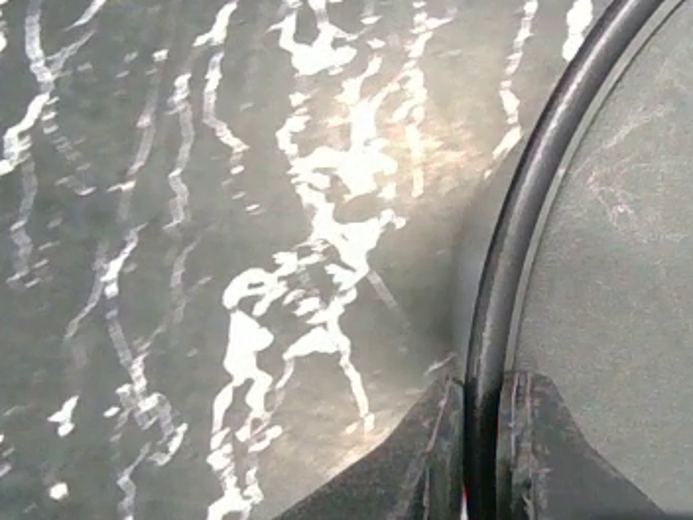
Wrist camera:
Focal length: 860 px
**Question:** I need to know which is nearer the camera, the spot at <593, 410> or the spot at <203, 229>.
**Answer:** The spot at <593, 410> is nearer the lens.

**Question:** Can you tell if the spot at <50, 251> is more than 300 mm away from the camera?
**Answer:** Yep.

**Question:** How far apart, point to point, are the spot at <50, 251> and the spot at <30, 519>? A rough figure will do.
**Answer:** It's about 121 mm.

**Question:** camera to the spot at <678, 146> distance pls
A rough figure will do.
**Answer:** Depth: 146 mm.

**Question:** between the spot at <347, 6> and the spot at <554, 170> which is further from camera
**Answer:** The farther one is the spot at <347, 6>.

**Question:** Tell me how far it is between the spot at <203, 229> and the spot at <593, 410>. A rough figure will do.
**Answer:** Close to 282 mm.

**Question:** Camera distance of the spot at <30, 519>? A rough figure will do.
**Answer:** It's about 416 mm away.

